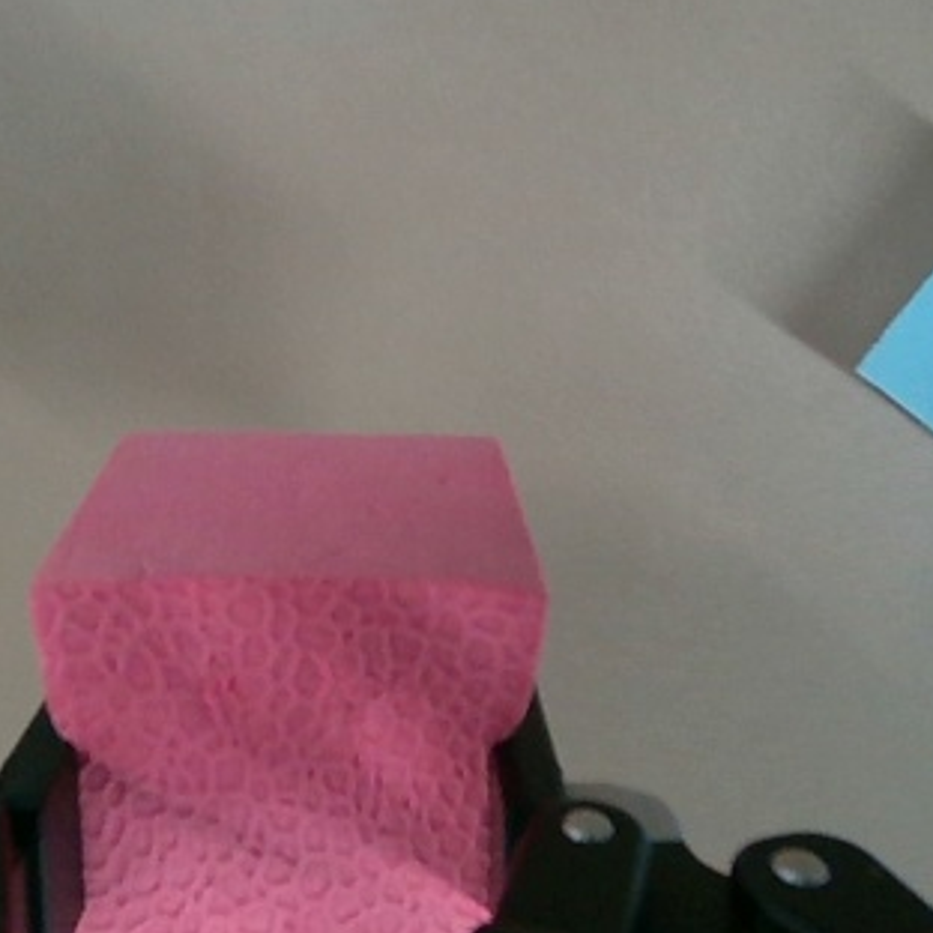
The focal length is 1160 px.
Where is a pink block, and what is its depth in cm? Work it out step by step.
Location: (288, 629)
Edge pixels: (67, 734), (506, 734)
Size in pixels = 506 - 67 = 439 px
Physical size: about 5.2 cm
Depth = focal length * physical size / size in pixels = 1160 * 5.2 / 439 = 13.7 cm
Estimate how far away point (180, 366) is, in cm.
31.1
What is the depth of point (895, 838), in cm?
31.4
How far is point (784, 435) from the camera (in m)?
0.30
